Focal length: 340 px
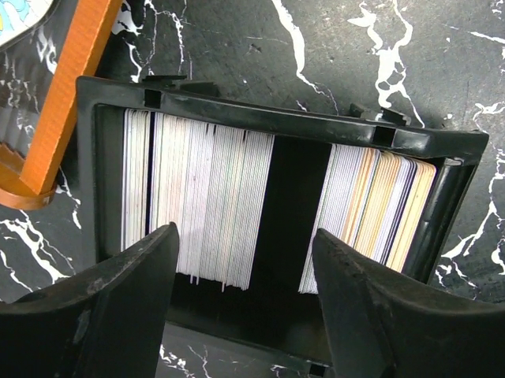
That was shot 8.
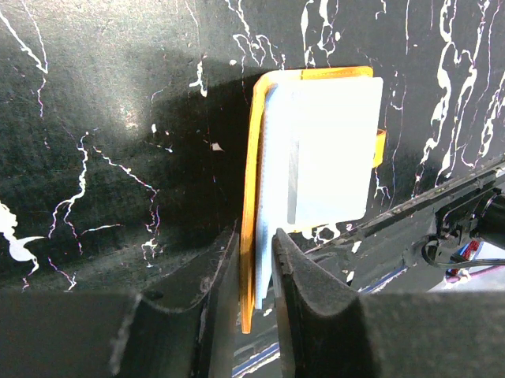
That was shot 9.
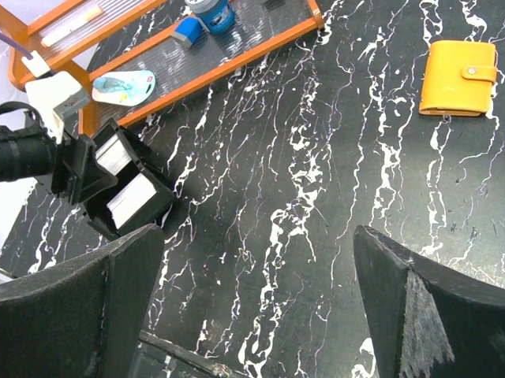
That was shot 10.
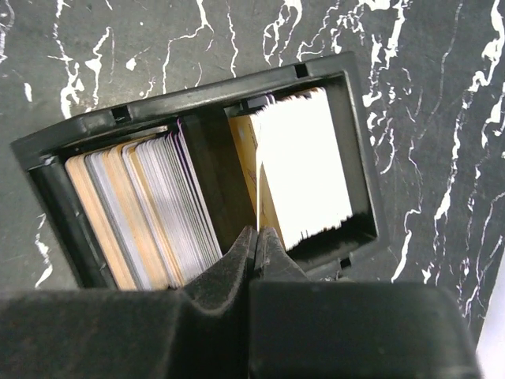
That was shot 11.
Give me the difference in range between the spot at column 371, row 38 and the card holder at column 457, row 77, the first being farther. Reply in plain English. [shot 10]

by 9.8 cm

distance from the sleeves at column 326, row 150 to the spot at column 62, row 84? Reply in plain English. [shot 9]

About 13.4 cm.

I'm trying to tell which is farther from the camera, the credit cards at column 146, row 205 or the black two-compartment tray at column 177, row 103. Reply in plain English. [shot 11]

The credit cards is more distant.

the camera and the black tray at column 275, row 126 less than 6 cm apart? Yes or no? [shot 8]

no

